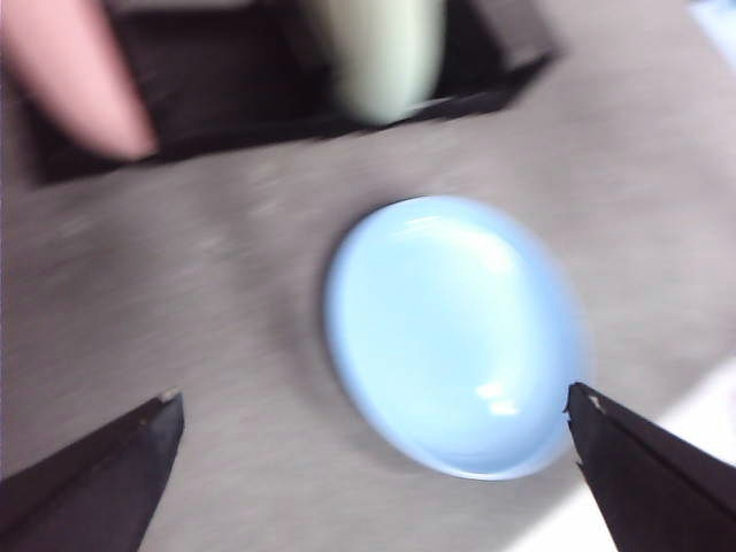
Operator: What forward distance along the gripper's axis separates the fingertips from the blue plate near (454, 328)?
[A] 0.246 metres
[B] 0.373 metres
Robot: A
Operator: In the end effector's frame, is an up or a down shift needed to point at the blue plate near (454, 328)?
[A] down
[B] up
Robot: A
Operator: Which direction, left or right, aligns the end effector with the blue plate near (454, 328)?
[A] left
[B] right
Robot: B
